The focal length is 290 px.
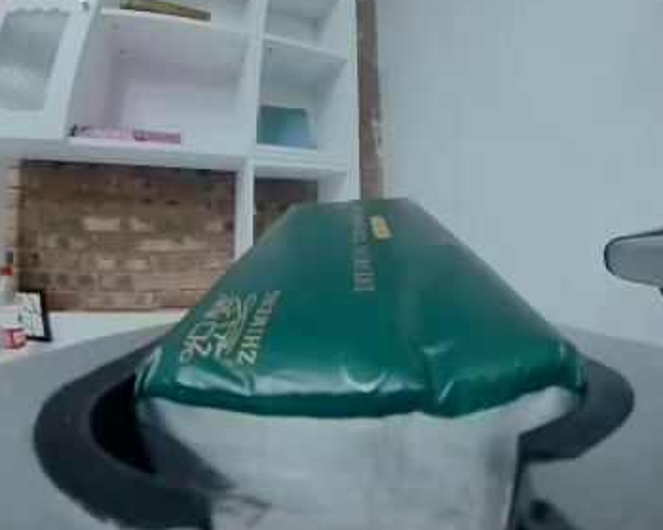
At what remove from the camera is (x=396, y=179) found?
1.086m

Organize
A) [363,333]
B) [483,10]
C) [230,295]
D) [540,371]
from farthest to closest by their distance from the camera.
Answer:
[483,10] → [230,295] → [363,333] → [540,371]

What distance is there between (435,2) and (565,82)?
617 mm

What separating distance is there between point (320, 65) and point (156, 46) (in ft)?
1.568

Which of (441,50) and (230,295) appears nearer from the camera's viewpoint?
(230,295)

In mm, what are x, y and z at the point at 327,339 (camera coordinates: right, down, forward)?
(-1, 19, 75)

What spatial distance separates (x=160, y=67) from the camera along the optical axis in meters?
0.663

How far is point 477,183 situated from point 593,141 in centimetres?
35.1

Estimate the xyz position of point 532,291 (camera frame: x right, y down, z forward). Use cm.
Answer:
(53.5, 9.8, 69.1)

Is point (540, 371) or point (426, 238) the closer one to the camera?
point (540, 371)

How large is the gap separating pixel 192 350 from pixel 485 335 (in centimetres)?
7.3

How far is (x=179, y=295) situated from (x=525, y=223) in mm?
1043

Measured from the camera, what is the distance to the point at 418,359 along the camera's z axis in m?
0.065

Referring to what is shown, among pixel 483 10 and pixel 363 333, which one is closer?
pixel 363 333

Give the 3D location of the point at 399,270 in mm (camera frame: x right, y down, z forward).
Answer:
(24, 3, 102)

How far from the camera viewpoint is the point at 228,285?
0.108 meters

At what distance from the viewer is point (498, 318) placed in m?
0.071

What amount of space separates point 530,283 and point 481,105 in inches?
21.41

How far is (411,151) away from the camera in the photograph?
99.0 centimetres

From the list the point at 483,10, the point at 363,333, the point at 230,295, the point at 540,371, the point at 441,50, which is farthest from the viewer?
the point at 441,50

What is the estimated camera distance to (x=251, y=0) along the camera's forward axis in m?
0.582

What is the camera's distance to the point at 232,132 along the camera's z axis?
803 millimetres

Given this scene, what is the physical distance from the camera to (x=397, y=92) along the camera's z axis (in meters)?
0.989
